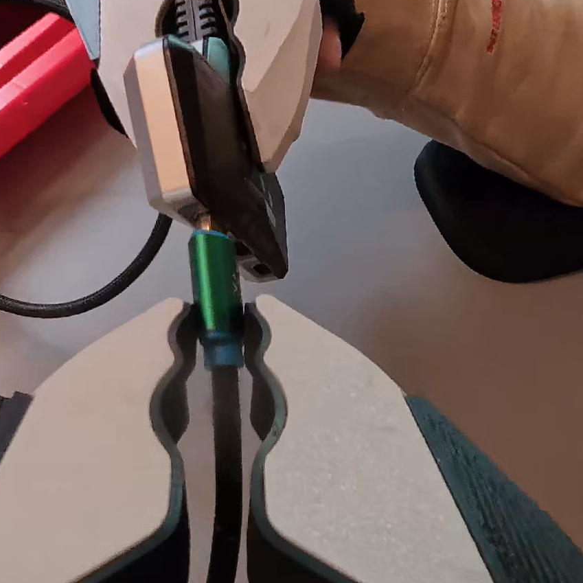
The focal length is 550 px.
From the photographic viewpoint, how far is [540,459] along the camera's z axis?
337mm

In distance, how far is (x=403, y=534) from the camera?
0.071m

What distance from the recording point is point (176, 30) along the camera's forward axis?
19.3cm

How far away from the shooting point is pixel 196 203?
0.132 metres

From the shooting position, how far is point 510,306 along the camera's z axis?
0.385 meters
